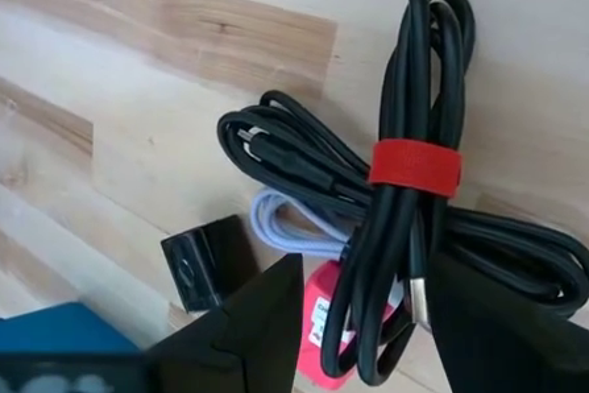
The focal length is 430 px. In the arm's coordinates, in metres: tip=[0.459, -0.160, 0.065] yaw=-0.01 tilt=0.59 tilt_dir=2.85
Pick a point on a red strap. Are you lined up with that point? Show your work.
Red strap: pixel (414, 166)
Going straight down, the gripper lands at: (390, 259)
Gap right in the picture ≈ 0.004 m
Gap up in the picture ≈ 0.025 m
Picture right, in the arm's axes = (cos(yaw), sin(yaw)) = (cos(-0.01), sin(-0.01)) = (1.000, -0.010)
Picture up, in the arm's axes = (-sin(yaw), cos(yaw)) = (0.010, 1.000)
Move = gap right * picture right + gap up * picture up = 0.004 * (1.000, -0.010) + 0.025 * (0.010, 1.000) = (0.004, 0.025) m
Target = tip + move = (0.459, -0.160) + (0.004, 0.025) = (0.463, -0.135) m
Length of the move = sqrt(0.004^2 + 0.025^2) = 0.025 m
Lined up (within 0.02 m)? 0.025 >= 0.02, so no
